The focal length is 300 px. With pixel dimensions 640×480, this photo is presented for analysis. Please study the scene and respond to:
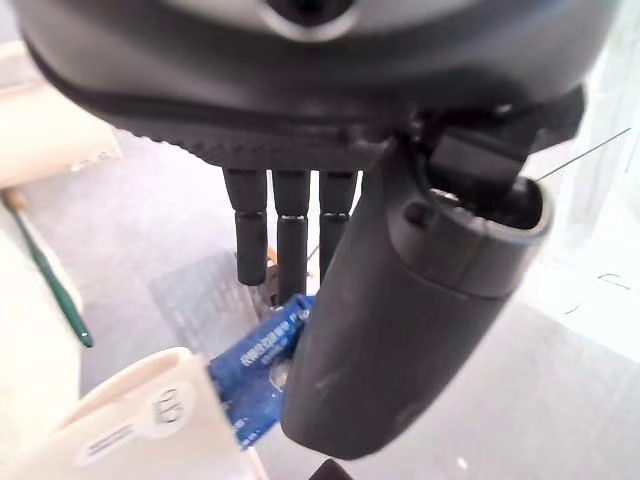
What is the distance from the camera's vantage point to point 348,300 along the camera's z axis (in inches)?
2.60

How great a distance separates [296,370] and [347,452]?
0.033 m

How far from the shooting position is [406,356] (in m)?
0.065

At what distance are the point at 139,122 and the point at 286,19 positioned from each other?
3.4 centimetres

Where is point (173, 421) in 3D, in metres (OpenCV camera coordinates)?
(-0.040, 0.046, 0.082)

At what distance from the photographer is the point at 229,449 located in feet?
0.280

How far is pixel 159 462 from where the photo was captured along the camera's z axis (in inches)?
3.15

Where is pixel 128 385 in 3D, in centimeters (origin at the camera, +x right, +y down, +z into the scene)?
(-5.9, 4.1, 9.3)

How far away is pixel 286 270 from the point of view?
14.9 cm

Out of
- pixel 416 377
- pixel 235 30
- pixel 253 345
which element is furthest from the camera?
pixel 253 345

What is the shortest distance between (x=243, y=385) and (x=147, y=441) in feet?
0.092

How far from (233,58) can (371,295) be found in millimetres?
47

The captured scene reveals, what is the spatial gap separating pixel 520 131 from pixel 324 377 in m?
0.064

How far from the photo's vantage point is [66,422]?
90 mm

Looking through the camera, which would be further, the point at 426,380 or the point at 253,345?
the point at 253,345

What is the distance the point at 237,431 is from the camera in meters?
0.088

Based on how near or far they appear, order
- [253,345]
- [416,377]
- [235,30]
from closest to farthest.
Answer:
[235,30] → [416,377] → [253,345]

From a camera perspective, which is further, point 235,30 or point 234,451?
point 234,451

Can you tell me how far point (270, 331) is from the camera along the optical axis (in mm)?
97

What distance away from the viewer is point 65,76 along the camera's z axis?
0.051 metres

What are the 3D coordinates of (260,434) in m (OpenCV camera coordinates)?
(-0.018, 0.056, 0.093)

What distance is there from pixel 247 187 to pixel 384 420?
0.107 m

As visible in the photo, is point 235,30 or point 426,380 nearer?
point 235,30
